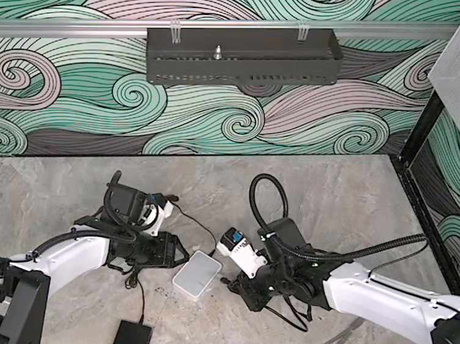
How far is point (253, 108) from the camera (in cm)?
118.6
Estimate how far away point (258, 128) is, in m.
1.230
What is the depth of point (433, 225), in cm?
116.8
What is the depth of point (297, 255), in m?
0.694
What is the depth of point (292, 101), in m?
1.164
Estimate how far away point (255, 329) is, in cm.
92.4
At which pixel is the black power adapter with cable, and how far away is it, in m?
(131, 282), 0.984 m
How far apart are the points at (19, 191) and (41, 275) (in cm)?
71.3
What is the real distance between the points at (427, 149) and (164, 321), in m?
0.852
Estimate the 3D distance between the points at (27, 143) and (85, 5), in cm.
45.9
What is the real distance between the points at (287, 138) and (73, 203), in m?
0.615
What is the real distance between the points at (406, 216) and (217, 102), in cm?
56.0
